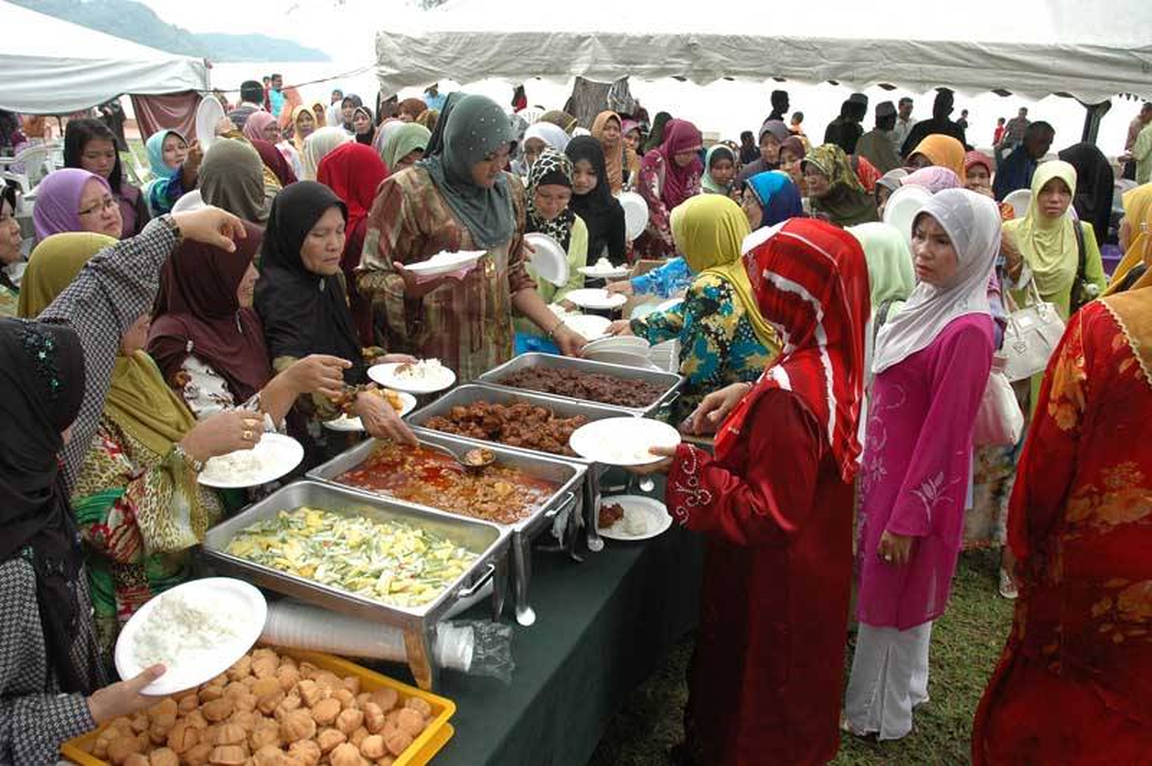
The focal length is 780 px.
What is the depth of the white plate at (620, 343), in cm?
277.5
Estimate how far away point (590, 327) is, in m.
3.301
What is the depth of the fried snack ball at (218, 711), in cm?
125.8
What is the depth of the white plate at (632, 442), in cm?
196.2
